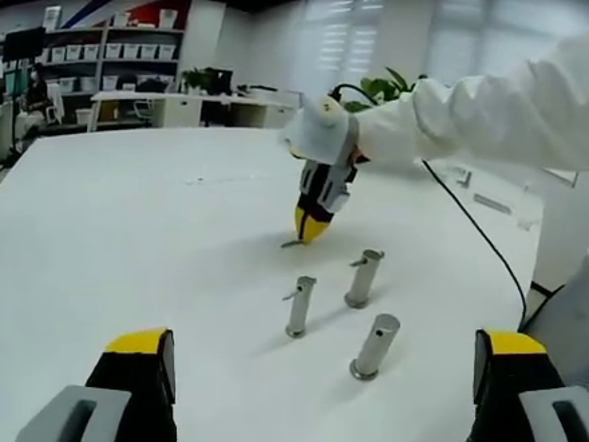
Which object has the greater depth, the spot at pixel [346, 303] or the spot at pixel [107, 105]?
the spot at pixel [107, 105]

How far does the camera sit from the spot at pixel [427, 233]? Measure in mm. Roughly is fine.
around 509 mm

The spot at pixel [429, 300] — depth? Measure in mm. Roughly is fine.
around 322 mm

